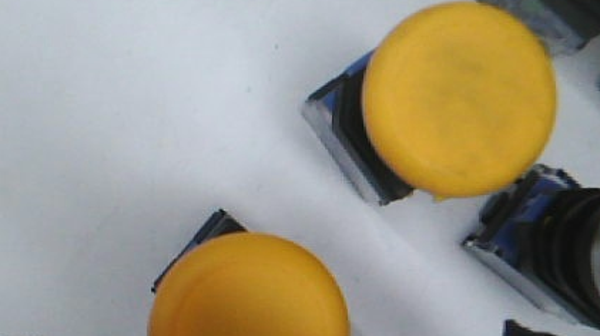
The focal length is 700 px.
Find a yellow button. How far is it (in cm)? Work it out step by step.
Position in the image: (459, 87)
Edges: (362, 100), (555, 100)
Apparent size = 555 - 362 = 193 px
Real size ~ 3.7 cm
Distance from the camera = focal length * real size / apparent size = 700 * 3.7 / 193 = 13.4 cm
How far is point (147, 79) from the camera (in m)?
0.20
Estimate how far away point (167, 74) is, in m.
0.20
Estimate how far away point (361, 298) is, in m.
0.21
